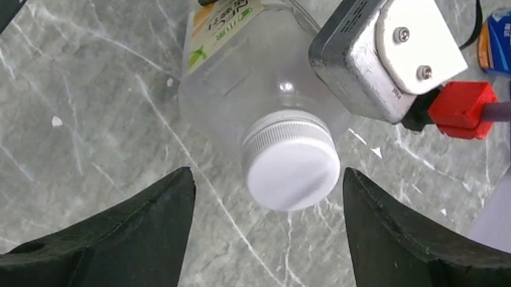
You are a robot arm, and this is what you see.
Query: Image question: is the white cap at (289, 156) up or down from the bottle at (251, 91)?
Result: down
Query: With the gripper camera view in mind, would the white cap at (289, 156) be wider than 0.068 metres?
Result: no
